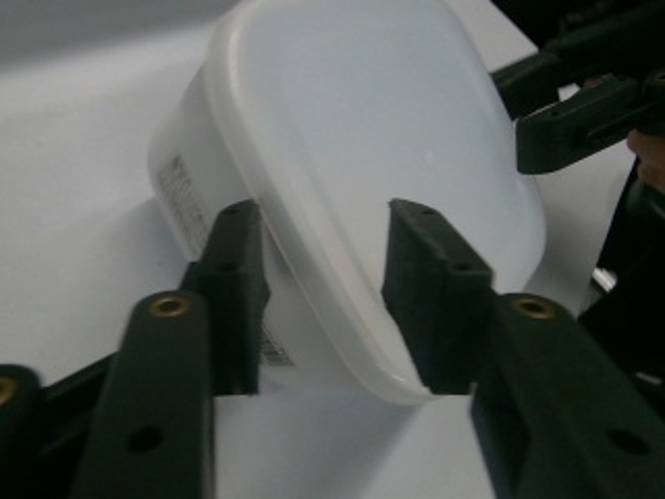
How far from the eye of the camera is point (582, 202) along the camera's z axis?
35.3cm

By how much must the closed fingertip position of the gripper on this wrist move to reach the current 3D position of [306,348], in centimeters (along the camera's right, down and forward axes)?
(-0.8, 2.5, 1.1)

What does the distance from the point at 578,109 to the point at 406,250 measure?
0.104m

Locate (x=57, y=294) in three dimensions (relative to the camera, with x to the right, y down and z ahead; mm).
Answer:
(-86, 14, 134)

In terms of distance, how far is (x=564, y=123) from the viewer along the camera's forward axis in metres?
0.161

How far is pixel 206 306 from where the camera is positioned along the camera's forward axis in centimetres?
7.5

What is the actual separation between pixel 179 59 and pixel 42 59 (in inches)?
2.37

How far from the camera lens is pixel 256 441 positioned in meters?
0.146

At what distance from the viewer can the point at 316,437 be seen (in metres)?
0.158

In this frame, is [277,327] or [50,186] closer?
[277,327]

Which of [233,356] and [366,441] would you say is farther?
[366,441]

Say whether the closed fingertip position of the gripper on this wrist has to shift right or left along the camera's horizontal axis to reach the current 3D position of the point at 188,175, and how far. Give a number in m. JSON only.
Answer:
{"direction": "left", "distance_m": 0.042}

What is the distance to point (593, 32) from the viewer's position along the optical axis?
0.201m

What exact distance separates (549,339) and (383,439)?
12.0 centimetres

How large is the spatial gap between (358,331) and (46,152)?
13.0 cm

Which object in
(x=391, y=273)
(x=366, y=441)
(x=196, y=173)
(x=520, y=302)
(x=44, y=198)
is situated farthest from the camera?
(x=366, y=441)

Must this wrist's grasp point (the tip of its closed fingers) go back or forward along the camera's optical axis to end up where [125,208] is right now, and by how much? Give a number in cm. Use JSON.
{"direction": "forward", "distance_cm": 4.8}

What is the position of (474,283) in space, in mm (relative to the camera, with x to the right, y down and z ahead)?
(24, 6, 78)

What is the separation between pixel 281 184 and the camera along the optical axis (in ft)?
0.344

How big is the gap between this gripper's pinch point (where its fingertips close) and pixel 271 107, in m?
0.041

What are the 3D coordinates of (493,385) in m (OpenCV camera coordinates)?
(0.025, 0.021, 0.072)

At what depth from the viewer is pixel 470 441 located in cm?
19.4

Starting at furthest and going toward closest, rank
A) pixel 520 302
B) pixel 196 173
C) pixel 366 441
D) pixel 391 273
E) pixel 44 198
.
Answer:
pixel 366 441 > pixel 44 198 > pixel 196 173 > pixel 391 273 > pixel 520 302

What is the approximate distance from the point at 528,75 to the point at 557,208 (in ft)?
0.525

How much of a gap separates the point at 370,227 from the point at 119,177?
10.1 cm

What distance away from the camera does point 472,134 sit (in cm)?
18.0

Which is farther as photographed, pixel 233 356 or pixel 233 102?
pixel 233 102
